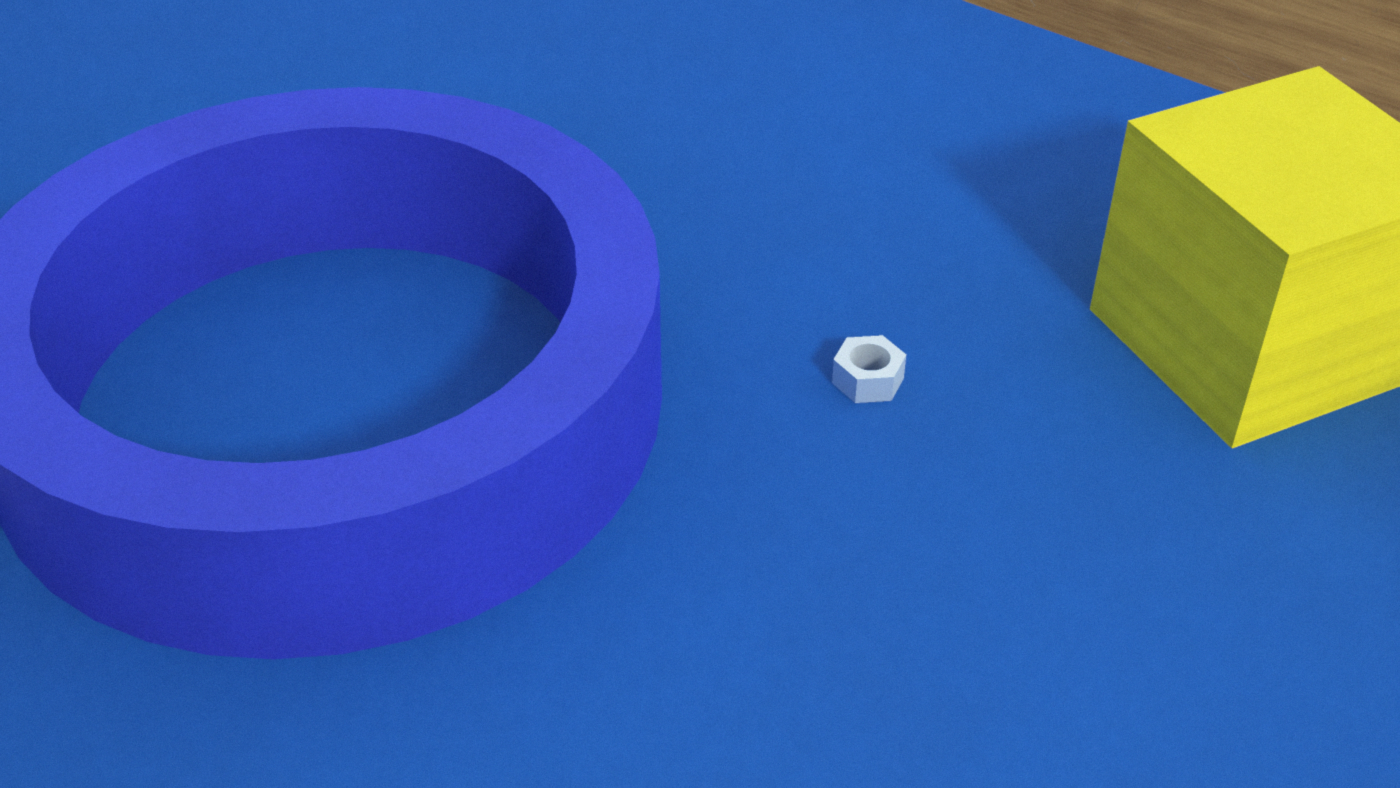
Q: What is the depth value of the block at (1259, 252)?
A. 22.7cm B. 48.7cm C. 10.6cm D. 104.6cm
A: A
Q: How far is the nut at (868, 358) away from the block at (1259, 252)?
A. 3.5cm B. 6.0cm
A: B
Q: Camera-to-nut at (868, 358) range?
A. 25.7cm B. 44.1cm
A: A
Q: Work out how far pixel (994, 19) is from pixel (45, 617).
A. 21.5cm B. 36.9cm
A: A
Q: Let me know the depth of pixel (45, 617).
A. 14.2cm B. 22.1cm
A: B
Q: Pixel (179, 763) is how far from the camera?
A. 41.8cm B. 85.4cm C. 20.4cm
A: C
